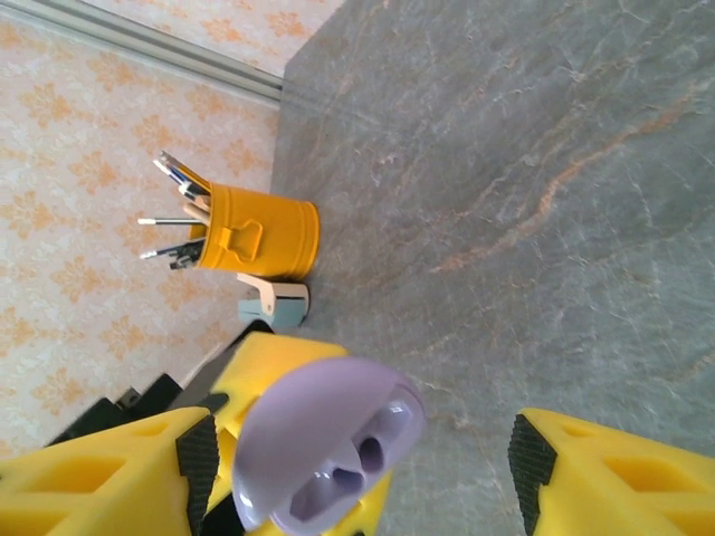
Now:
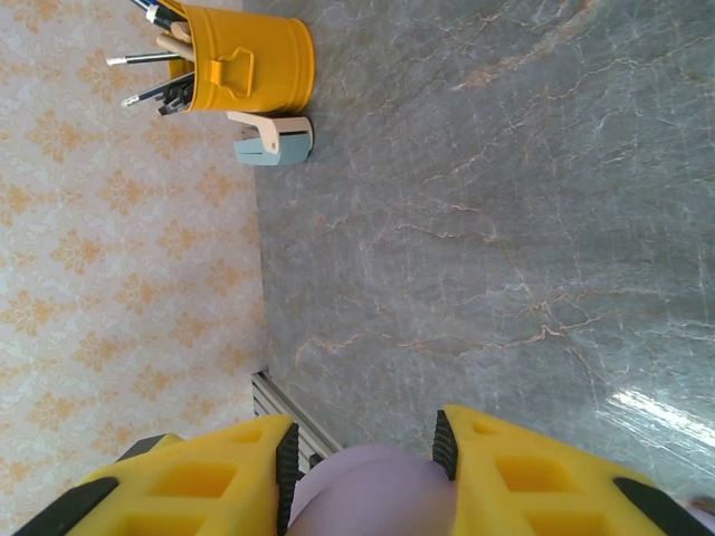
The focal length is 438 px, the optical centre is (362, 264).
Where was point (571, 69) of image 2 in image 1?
[531, 262]
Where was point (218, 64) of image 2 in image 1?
[229, 231]
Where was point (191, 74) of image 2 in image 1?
[206, 237]
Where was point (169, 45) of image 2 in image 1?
[193, 212]
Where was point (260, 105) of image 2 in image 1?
[264, 270]
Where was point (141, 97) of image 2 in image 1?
[158, 253]
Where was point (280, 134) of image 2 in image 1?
[277, 297]
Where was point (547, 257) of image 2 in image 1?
hidden
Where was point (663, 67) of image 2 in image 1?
[609, 267]
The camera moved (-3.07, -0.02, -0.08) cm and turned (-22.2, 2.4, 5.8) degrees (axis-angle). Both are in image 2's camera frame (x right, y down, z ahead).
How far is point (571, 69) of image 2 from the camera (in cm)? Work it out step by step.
Same point in image 1: (531, 262)
Lens distortion: small
Corrected for the turn = (531, 262) rotated by (22.2, -2.4, -5.8) degrees = (514, 66)
Disparity in x = 514 - 571 = -57 px
Pixels from centre = 514 - 362 = 152 px
Depth = (focal length · move right - pixels from centre · move ahead) / disparity = (438 · (-3.07) - 152 · (-0.08)) / (-57) = (-1344.66 - (-12.16)) / (-57) = -1332.5 / (-57) = 23.4 cm
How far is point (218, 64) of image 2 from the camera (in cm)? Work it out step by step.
Same point in image 1: (229, 231)
Lens distortion: small
Corrected for the turn = (229, 231) rotated by (22.2, -2.4, -5.8) degrees = (181, 61)
Disparity in x = 181 - 218 = -37 px
Pixels from centre = 181 - 362 = -181 px
Depth = (focal length · move right - pixels from centre · move ahead) / disparity = (438 · (-3.07) - (-181) · (-0.08)) / (-37) = (-1344.66 - 14.48) / (-37) = -1359.14 / (-37) = 36.7 cm
